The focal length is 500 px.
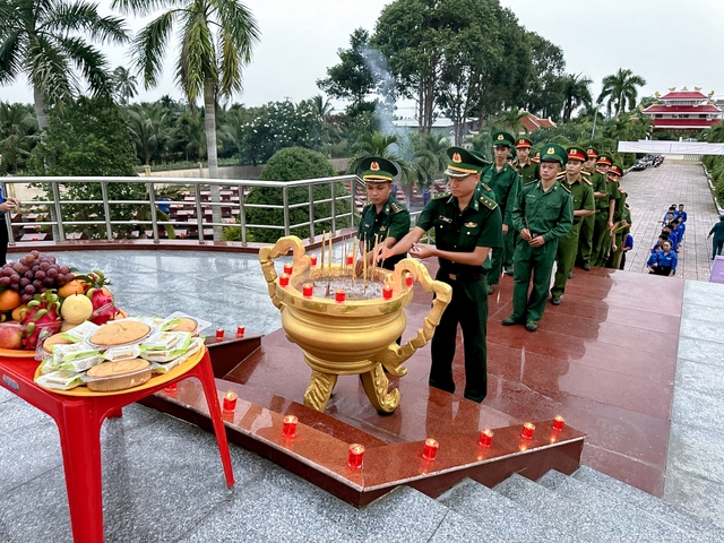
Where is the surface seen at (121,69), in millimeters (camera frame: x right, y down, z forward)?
(-9448, -7937, 19484)

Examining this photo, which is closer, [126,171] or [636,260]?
[126,171]

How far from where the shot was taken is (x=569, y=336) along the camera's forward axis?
443 centimetres

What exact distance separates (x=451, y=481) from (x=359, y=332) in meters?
0.73

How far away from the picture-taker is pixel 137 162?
13.6 m

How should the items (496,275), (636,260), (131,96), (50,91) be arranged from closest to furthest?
(496,275) → (50,91) → (636,260) → (131,96)

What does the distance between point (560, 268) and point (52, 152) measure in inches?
495

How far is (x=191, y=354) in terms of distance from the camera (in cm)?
162

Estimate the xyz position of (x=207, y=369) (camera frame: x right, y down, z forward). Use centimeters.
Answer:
(-53, 34, 171)

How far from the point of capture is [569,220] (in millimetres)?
4523

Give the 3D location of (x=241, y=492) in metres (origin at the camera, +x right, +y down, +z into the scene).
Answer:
(-0.43, 0.79, 1.78)

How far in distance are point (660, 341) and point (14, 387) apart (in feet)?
15.3

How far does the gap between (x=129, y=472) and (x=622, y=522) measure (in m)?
1.94

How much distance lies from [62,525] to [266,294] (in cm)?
331

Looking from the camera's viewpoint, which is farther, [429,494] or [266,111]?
[266,111]

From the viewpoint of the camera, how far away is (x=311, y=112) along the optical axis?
2978cm

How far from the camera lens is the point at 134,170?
43.5ft

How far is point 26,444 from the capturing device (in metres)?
2.11

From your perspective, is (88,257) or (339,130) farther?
(339,130)

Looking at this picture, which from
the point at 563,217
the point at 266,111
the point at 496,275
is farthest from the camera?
the point at 266,111

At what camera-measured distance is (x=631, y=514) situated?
2.04m

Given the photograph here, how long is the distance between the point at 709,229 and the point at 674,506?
76.4ft

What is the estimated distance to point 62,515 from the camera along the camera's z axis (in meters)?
1.69
